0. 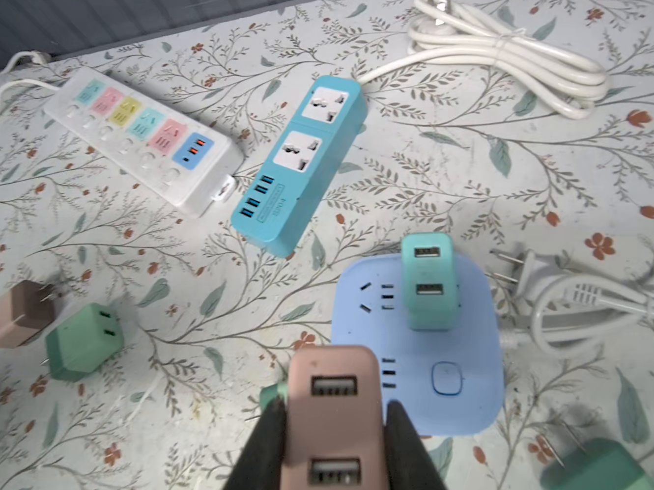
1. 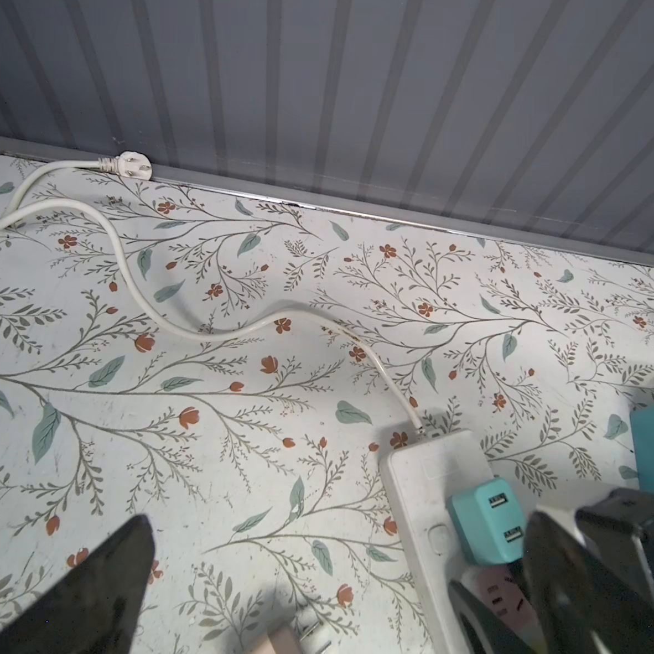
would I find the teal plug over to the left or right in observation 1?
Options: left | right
right
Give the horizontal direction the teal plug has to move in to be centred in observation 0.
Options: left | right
right
